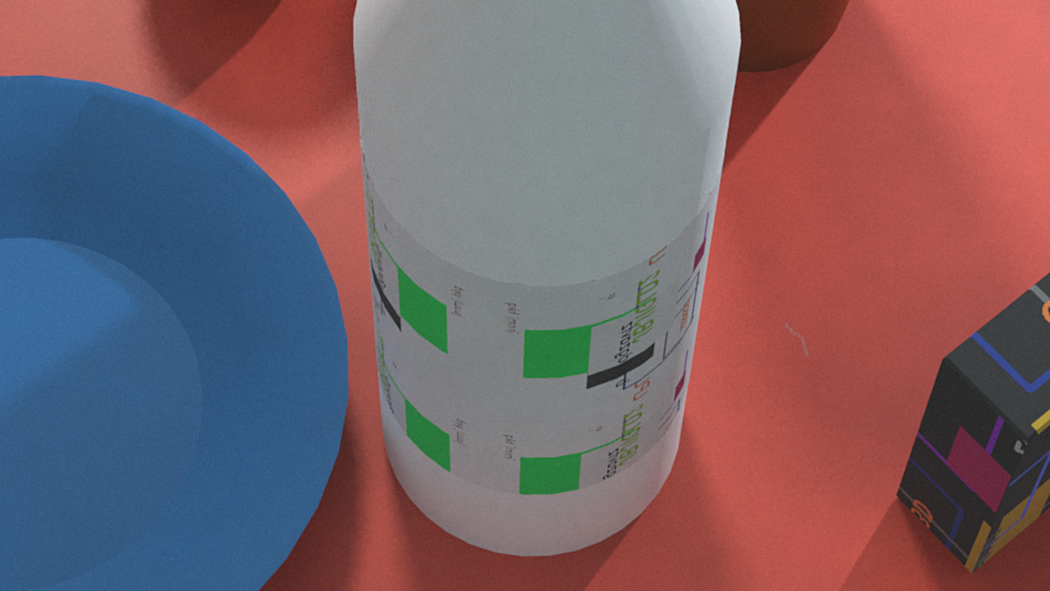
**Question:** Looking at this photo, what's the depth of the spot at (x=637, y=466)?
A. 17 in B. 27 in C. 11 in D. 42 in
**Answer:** B

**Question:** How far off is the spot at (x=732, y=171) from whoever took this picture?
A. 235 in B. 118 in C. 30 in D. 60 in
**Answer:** C

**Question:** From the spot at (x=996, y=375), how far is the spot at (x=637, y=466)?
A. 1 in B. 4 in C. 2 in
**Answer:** B

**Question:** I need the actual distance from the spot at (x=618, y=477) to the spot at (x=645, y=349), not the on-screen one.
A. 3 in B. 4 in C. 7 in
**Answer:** A

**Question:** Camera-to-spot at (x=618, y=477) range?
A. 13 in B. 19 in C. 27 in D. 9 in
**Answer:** C

